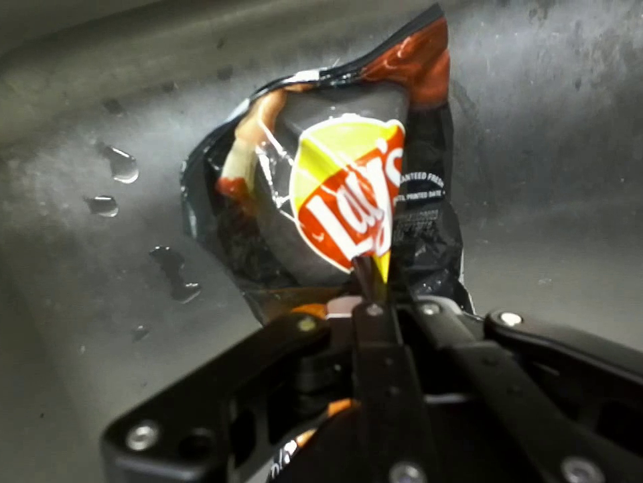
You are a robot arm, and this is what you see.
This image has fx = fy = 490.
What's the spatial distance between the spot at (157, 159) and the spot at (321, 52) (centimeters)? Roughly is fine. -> 9 centimeters
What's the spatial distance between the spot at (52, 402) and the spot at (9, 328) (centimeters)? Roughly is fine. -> 4 centimeters
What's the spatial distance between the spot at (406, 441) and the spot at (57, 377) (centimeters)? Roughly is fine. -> 20 centimeters
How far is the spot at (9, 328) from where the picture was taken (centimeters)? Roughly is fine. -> 20 centimeters
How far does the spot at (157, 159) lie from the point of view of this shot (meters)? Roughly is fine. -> 0.22 meters
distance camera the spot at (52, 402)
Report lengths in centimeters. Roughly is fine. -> 21 centimeters
